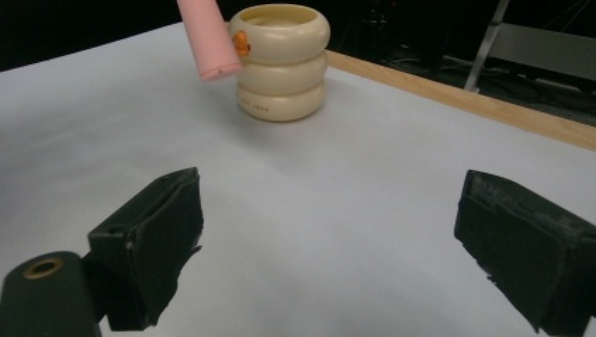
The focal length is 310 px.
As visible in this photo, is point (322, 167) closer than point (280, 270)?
No

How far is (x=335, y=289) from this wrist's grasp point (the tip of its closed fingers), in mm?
109

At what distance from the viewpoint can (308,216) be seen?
0.238 metres

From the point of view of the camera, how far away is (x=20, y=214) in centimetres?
23.8

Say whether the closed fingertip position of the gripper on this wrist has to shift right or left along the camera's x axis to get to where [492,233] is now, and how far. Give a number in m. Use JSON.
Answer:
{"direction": "right", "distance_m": 0.041}

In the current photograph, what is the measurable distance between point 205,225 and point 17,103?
0.323 meters

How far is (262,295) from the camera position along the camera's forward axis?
0.626ft

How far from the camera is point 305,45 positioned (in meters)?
0.283

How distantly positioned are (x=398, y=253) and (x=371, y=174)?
0.265 ft

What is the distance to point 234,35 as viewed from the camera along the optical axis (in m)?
0.288

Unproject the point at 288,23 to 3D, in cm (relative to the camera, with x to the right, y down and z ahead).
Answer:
(-0.9, -15.6, 32.8)

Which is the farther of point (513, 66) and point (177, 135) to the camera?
point (513, 66)

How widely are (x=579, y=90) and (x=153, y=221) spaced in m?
2.228

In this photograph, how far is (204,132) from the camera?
1.054 ft

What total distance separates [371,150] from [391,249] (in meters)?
0.112

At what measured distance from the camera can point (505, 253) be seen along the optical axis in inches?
2.89

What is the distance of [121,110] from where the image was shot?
354 mm

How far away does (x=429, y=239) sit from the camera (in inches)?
8.75

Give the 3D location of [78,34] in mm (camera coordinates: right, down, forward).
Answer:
(-480, -293, 663)

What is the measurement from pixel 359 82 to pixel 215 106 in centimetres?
18.9

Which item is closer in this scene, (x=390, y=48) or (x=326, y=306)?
(x=326, y=306)

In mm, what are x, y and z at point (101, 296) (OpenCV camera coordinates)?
(-41, 27, 64)

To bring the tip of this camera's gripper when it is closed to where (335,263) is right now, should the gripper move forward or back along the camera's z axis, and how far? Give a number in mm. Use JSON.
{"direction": "forward", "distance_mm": 95}

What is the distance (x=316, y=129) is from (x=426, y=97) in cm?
18.8

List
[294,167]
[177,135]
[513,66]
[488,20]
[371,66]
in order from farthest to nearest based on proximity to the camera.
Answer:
1. [513,66]
2. [488,20]
3. [371,66]
4. [177,135]
5. [294,167]

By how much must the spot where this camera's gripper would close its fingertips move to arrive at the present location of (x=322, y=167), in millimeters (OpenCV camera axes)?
(14, -7, 168)

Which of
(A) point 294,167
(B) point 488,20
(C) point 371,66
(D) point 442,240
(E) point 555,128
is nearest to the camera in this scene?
(D) point 442,240
